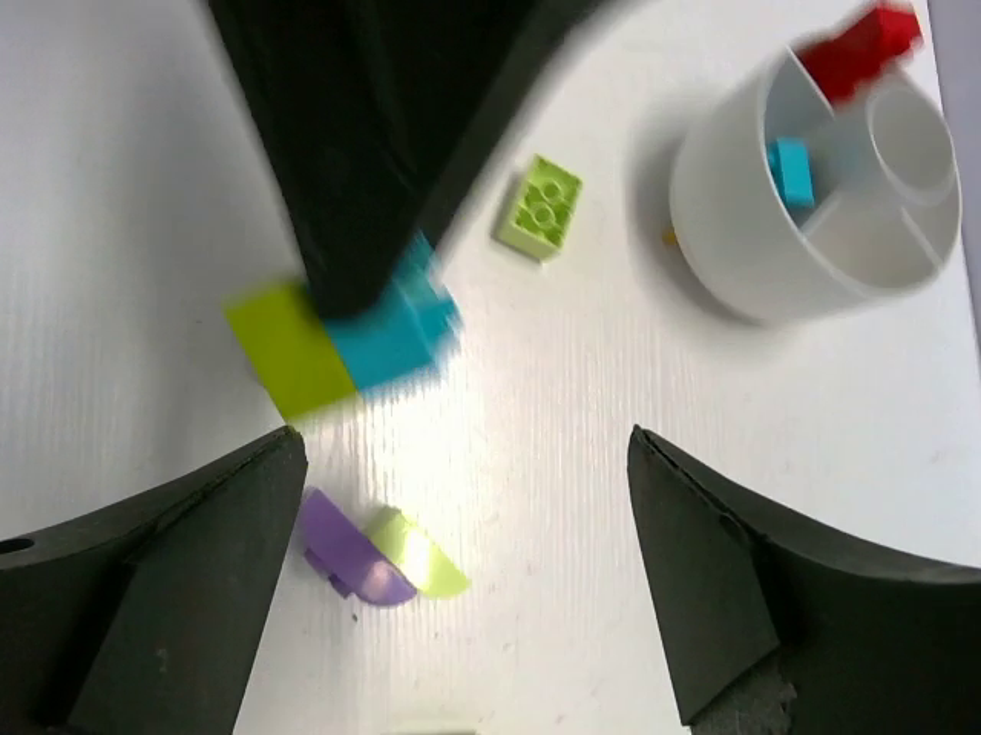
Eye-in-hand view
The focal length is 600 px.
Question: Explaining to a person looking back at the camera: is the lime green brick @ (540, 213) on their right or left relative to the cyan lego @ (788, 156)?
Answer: right

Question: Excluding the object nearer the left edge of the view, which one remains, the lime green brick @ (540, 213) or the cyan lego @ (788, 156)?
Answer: the cyan lego

